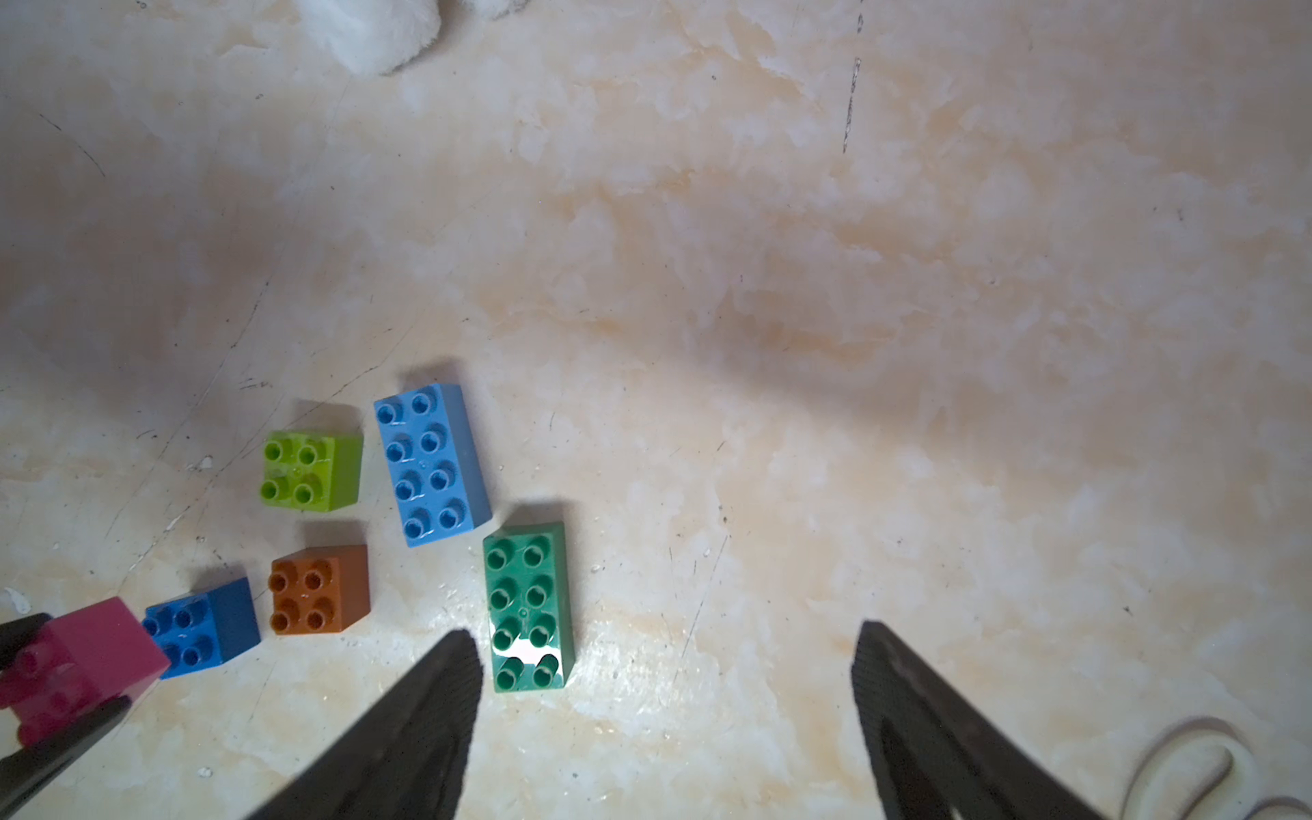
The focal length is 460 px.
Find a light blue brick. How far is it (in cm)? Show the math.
Pixel: (430, 454)
Edge pixels: (414, 391), (450, 535)
Size in pixels = √((450 − 414)² + (535 − 391)²) = 148 px
Physical size ≈ 6.2 cm
Distance = focal length × physical size ÷ size in pixels = 460 × 6.2 ÷ 148 = 19.3 cm
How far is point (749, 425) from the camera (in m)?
0.222
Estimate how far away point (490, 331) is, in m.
0.227
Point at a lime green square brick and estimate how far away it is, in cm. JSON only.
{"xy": [311, 465], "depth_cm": 20.6}
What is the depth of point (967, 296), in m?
0.221
